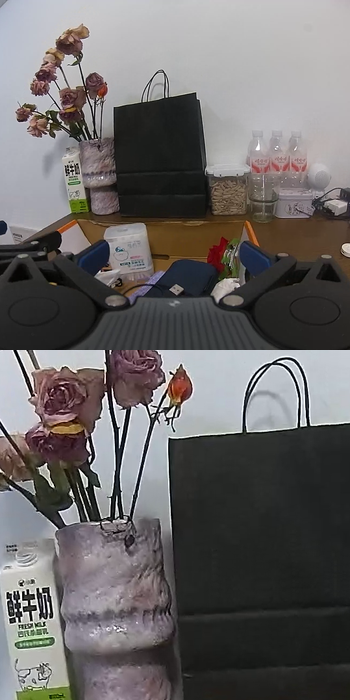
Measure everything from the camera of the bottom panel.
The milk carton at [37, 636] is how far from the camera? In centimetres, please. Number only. 57.9
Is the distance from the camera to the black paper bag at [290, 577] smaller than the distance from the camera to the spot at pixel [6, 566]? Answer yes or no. yes
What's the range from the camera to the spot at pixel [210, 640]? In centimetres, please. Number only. 52.3
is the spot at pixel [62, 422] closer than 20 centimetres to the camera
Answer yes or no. no
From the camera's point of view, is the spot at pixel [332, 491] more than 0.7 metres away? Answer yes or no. no
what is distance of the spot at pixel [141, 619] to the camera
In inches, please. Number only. 21.2
